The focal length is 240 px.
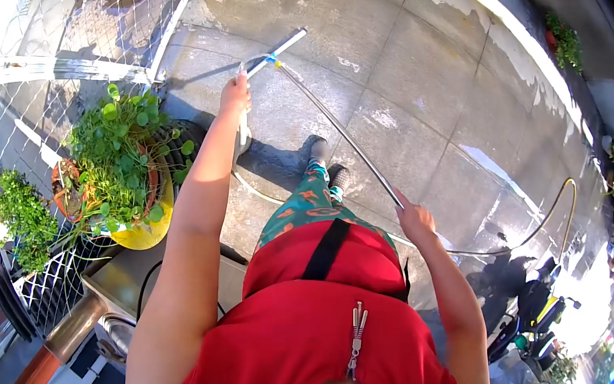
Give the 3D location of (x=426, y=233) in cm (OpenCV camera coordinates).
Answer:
(25.2, 8.6, 46.4)

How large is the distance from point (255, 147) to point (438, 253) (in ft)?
3.531

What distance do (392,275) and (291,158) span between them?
1.043m

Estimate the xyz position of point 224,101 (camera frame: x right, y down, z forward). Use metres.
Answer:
(-0.160, -0.179, 0.436)

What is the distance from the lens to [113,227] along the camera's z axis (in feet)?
2.006

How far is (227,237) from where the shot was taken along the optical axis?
1.456 meters

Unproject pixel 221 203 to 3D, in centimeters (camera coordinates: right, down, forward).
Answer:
(-14.4, 2.0, 39.7)

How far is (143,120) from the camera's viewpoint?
25.02 inches

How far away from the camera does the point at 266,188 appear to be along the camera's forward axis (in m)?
1.359

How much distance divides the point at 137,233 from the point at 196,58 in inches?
39.99

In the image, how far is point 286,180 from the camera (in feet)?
4.505

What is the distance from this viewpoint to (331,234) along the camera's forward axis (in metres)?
0.393

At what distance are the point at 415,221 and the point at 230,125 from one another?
1.400 feet

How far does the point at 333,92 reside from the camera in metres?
1.211

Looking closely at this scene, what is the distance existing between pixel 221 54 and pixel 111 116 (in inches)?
32.26

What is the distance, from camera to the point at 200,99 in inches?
48.45

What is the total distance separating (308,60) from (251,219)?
946 mm

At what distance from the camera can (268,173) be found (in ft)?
4.376
